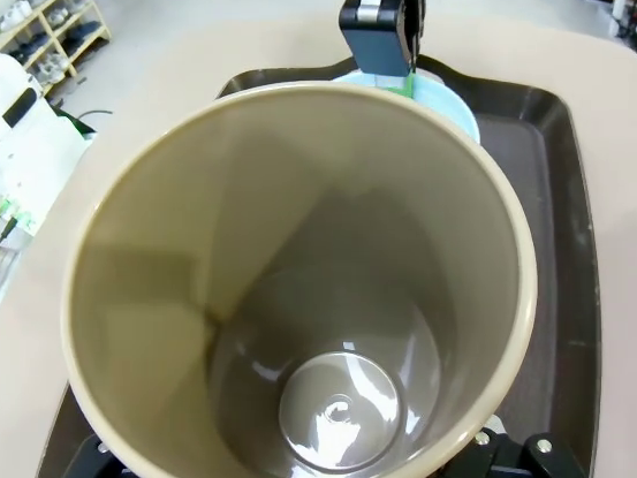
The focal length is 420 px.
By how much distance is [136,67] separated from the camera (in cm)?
228.4

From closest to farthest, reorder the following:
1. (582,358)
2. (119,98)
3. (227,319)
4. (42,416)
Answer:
(227,319)
(582,358)
(42,416)
(119,98)

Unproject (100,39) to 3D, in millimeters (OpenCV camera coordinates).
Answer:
(-1702, -1583, 2721)

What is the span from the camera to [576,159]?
0.244 m

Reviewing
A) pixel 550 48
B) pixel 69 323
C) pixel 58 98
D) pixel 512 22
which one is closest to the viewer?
pixel 69 323

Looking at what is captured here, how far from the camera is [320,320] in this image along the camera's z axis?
166 mm

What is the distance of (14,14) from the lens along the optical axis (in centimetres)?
184.3

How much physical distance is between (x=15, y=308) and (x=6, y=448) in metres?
0.121

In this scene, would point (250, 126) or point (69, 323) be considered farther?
point (250, 126)

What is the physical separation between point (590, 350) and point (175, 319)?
194 millimetres

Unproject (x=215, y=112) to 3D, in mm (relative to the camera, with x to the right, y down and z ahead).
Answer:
(-28, -35, 110)

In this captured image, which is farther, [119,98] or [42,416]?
[119,98]

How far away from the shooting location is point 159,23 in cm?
262.8

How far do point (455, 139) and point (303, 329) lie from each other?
101mm

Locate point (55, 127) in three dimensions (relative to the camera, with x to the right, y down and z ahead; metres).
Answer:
(-0.359, -0.157, 0.481)

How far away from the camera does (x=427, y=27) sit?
1.344 ft

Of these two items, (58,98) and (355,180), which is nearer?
(355,180)

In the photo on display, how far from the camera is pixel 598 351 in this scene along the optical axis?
172 mm

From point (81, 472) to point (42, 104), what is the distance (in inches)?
21.16

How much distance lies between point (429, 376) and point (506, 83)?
259 mm

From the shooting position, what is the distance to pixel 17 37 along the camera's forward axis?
2089 mm

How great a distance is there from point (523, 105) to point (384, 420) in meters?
0.271

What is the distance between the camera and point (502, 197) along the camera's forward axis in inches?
3.32
